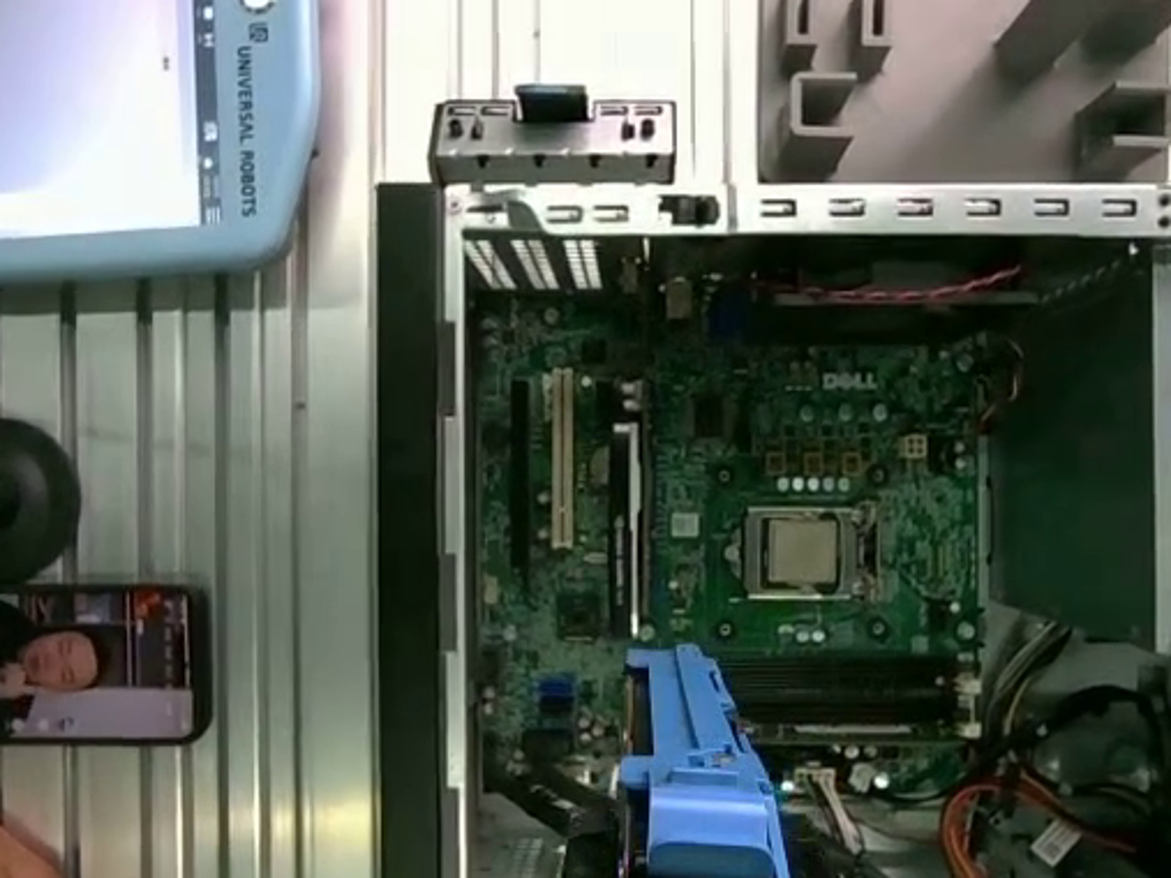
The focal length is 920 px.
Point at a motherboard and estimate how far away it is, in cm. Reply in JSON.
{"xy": [765, 504], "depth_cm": 44.4}
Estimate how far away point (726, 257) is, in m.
0.32
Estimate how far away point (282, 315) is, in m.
0.46
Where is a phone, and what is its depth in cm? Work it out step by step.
Pixel: (35, 661)
Edge pixels: (56, 585), (56, 742)
Size in pixels = 742 - 585 = 157 px
Actual size ≈ 7.8 cm
Depth = focal length × actual size / size in pixels = 920 × 7.8 / 157 = 45.7 cm
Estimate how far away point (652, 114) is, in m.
0.34
